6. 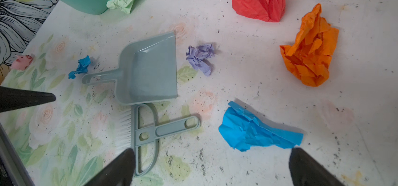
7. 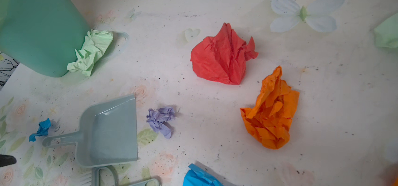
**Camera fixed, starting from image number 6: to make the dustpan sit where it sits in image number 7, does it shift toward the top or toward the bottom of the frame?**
toward the bottom

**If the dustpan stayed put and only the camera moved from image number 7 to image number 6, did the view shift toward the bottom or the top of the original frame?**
the bottom

